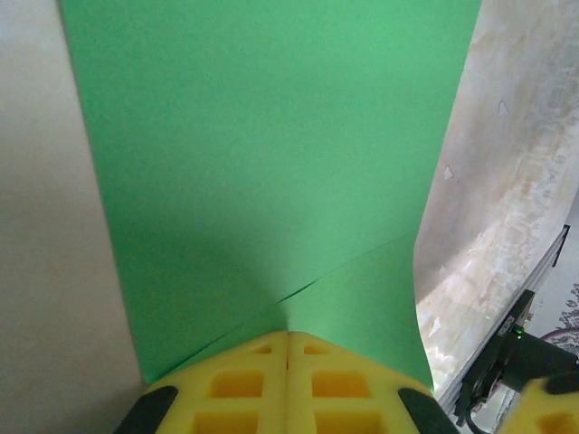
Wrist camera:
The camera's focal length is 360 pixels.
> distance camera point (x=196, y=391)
63mm
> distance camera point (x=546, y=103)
215mm
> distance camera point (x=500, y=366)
364mm
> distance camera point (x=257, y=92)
64mm
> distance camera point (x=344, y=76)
79mm
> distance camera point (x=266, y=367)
72mm
